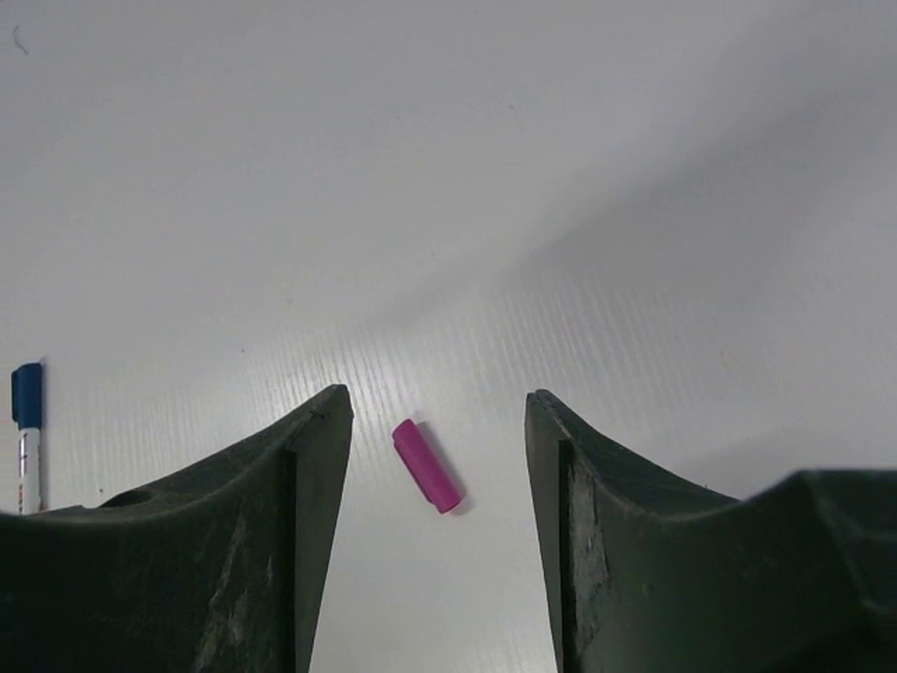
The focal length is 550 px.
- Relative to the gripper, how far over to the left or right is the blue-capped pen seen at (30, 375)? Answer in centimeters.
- The lateral offset of the blue-capped pen seen at (30, 375) from the gripper fingertips is 26.5 cm left.
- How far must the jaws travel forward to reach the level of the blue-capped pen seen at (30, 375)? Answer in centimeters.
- Ignoring sideways offset, the blue-capped pen seen at (30, 375) is ahead of the fingertips along the approach axis by 11.3 cm.
